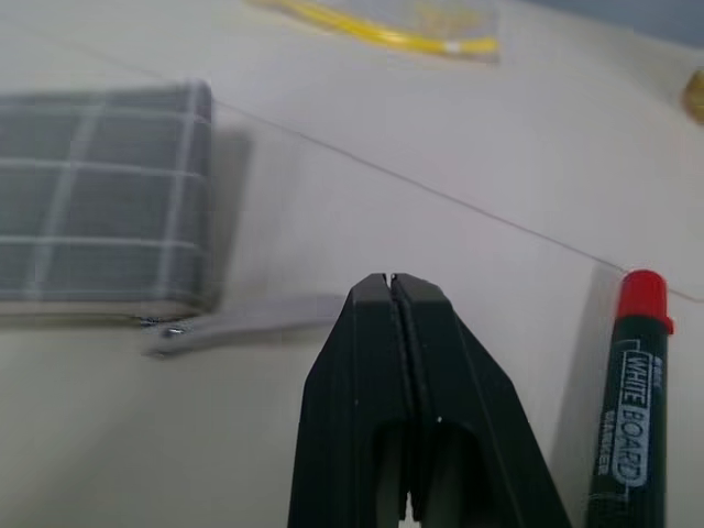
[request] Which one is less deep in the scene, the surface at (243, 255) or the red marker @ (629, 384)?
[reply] red marker @ (629, 384)
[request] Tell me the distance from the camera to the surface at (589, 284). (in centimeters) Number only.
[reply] 19.9
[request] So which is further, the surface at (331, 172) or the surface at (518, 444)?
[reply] surface at (331, 172)
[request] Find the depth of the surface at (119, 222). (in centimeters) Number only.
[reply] 16.5
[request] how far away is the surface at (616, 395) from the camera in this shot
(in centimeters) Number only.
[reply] 14.8
